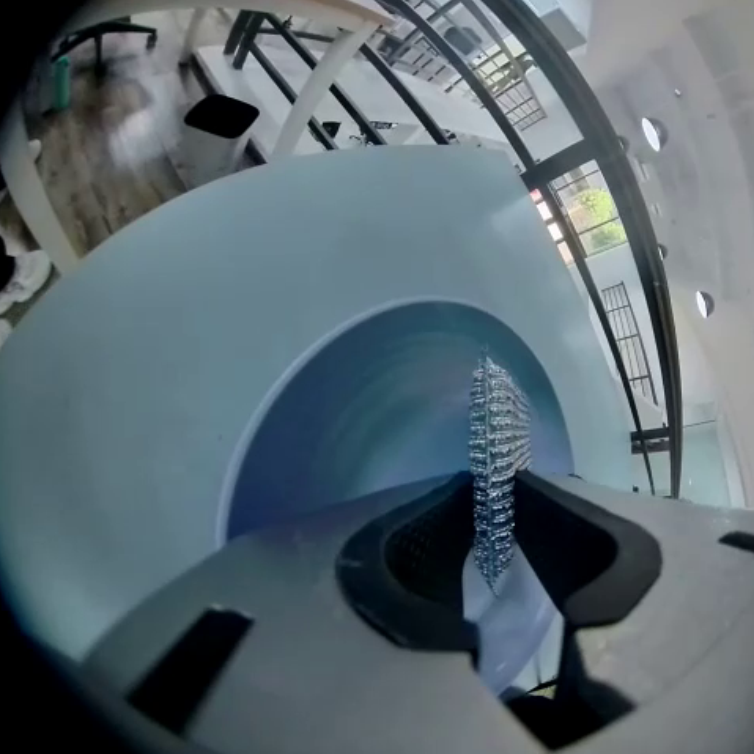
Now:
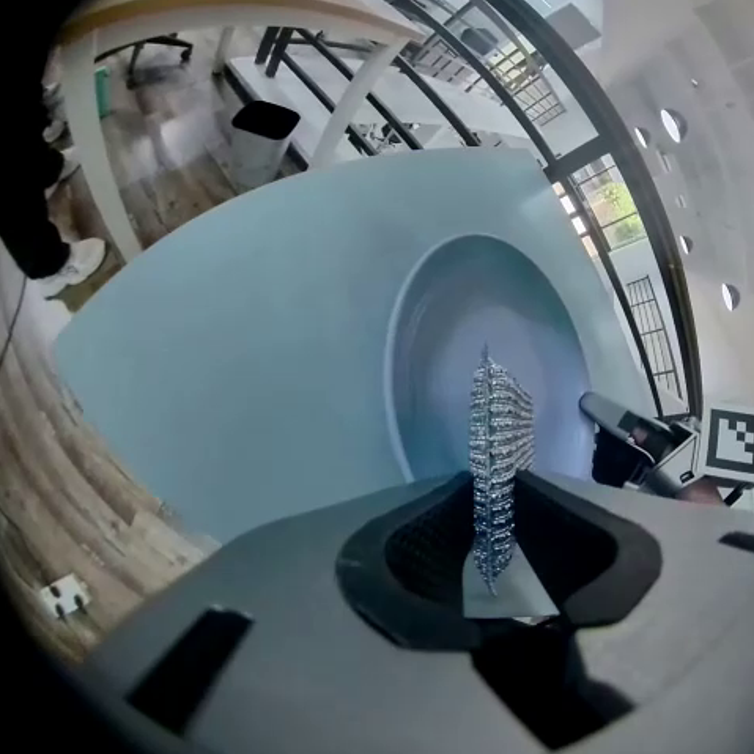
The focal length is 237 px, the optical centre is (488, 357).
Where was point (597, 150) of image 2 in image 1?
[579, 156]
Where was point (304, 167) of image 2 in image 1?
[264, 167]
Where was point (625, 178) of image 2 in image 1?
[609, 183]
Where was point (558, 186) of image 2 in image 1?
[535, 192]
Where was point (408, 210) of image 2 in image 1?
[289, 243]
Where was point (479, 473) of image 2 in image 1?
on the gripper
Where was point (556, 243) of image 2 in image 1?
[531, 260]
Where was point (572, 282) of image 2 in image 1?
[549, 307]
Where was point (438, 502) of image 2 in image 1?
on the gripper
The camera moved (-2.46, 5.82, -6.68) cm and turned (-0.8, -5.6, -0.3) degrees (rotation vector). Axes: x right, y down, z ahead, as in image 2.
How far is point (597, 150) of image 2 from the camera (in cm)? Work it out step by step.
Same point in image 1: (579, 156)
Lens distortion: too large to triangulate
Depth ≈ 52.5 cm
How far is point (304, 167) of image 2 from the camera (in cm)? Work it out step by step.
Same point in image 1: (264, 167)
Lens distortion: too large to triangulate
Depth ≈ 71.1 cm
